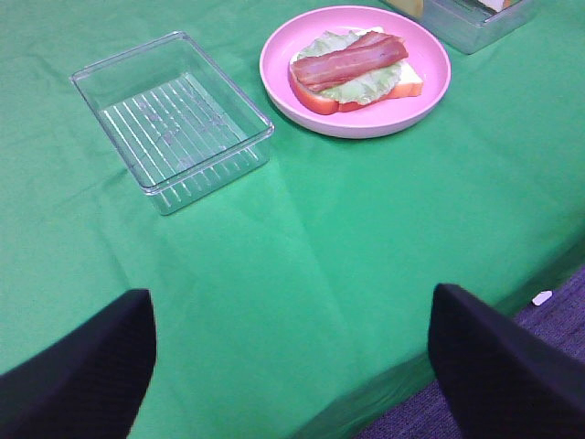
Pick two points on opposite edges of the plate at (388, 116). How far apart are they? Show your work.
Physical span ≈ 20.7 cm
Edges: (260, 71), (450, 71)
Apparent span = 450 - 260 = 190 px
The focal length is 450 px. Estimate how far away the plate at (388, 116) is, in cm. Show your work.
Depth = focal length × physical span / apparent span = 450 × 20.7 / 190 = 49.0 cm
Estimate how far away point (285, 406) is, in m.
0.327
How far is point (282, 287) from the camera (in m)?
0.380
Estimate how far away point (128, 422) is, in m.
0.103
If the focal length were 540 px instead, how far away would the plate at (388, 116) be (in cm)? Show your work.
Depth = focal length × physical span / apparent span = 540 × 20.7 / 190 = 58.8 cm
